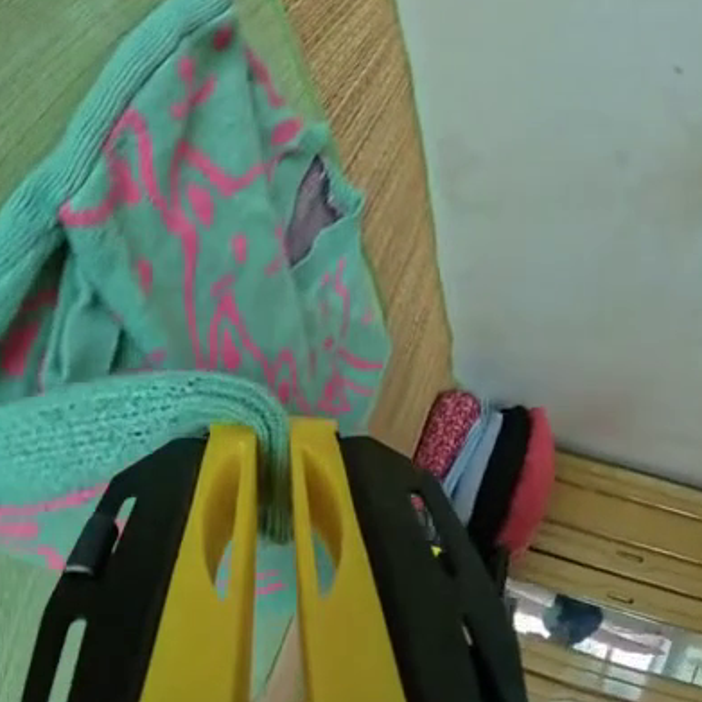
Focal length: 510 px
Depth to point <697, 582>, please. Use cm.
About 144.3 cm.

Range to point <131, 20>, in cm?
About 32.9 cm.

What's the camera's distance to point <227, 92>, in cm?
About 40.0 cm.

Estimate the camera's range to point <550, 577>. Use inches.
About 61.0 in.

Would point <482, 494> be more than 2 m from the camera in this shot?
No.

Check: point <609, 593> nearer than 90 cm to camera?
No.

